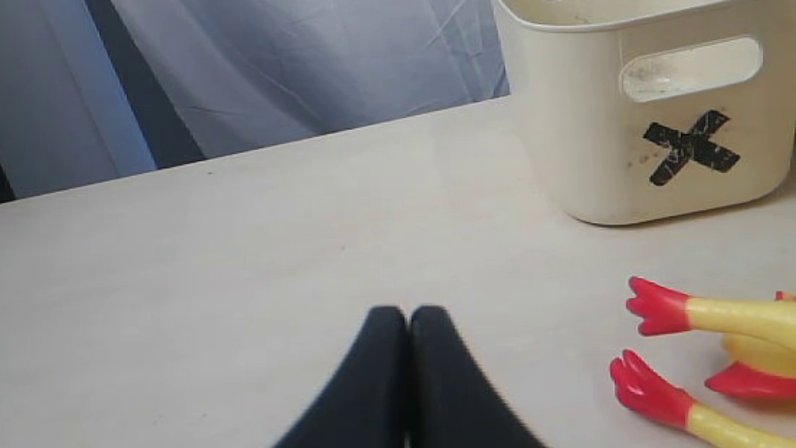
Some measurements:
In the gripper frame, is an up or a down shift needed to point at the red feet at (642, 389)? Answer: down
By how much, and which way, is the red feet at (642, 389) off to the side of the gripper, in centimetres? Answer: right by 10.7
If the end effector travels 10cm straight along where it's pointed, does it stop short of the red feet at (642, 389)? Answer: Yes
